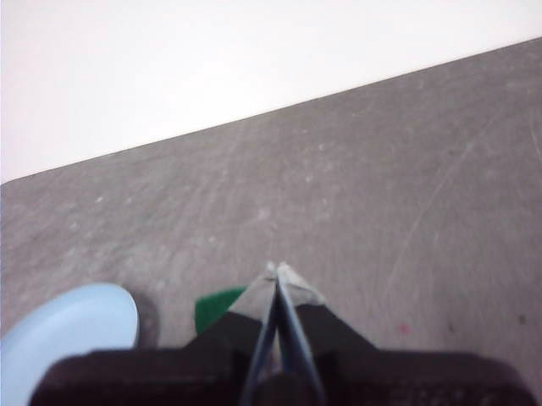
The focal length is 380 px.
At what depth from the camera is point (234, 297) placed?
0.385 metres

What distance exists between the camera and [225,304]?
0.369 meters

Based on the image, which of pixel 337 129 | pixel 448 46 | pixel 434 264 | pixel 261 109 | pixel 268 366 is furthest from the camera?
pixel 261 109

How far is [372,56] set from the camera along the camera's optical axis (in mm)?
716

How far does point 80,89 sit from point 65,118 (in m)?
0.091

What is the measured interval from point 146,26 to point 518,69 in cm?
64.7

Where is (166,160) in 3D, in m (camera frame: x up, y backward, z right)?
(0.084, -0.769, -0.224)

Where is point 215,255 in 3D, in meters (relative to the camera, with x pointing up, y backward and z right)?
(-0.068, -0.485, -0.079)

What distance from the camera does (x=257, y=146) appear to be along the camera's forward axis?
0.689 m

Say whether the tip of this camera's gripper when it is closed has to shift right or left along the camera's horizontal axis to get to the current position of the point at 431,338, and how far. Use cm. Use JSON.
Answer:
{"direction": "right", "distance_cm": 12.6}

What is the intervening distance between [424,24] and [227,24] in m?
0.352

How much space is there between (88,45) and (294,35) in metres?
0.401

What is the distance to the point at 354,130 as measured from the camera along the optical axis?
62.1cm

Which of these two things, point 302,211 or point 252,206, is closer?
point 302,211

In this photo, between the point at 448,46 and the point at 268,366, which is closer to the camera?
the point at 268,366

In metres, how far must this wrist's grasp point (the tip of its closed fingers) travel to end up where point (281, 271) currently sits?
0.009

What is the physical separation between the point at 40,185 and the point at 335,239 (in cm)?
76.2

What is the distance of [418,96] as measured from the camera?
2.100ft

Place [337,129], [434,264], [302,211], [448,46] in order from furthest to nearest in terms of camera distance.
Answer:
[448,46], [337,129], [302,211], [434,264]

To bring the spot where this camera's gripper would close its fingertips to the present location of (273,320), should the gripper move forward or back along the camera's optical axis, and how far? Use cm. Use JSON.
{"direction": "back", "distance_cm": 2.2}

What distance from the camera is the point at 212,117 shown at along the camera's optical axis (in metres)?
0.821

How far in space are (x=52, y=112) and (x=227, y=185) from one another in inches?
19.92

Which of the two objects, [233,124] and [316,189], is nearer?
[316,189]

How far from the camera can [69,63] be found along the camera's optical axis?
2.530ft

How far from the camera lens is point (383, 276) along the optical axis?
378 mm

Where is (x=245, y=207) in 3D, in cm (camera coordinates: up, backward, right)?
(-0.8, -54.9, -4.7)

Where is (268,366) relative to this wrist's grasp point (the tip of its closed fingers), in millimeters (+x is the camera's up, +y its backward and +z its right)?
(-23, 21, -2)
